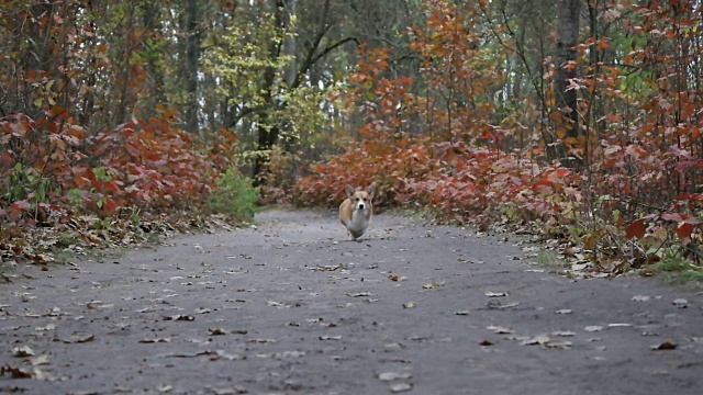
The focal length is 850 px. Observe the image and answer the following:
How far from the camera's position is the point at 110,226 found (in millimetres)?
12125

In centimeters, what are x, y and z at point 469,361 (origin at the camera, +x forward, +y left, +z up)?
(451, -63, -87)

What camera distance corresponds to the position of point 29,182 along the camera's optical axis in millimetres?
10469

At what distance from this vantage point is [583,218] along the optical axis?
929cm

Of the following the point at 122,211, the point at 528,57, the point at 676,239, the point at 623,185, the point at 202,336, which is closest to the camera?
the point at 202,336

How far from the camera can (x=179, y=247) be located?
41.6 ft

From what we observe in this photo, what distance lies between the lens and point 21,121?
376 inches

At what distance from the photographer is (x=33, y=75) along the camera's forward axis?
10.9m

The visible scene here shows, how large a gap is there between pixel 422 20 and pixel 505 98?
8835 millimetres

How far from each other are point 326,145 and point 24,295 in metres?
30.9

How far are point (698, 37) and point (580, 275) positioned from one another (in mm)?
3003

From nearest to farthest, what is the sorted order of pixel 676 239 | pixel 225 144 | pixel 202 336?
1. pixel 202 336
2. pixel 676 239
3. pixel 225 144

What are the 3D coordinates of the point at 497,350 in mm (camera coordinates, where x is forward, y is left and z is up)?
(4758, -813, -856)

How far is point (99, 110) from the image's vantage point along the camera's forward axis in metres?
13.5

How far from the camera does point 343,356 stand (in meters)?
4.79

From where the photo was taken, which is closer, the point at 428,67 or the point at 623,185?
the point at 623,185

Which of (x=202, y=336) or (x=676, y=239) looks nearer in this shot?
(x=202, y=336)

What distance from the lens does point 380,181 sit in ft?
74.8

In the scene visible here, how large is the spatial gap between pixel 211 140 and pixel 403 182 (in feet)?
16.4

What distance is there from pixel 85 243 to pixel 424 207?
10070 millimetres

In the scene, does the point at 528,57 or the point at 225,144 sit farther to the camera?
the point at 528,57

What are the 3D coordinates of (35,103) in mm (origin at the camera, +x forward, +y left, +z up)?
(10961, 4066, 1209)

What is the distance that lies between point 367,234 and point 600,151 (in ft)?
22.9
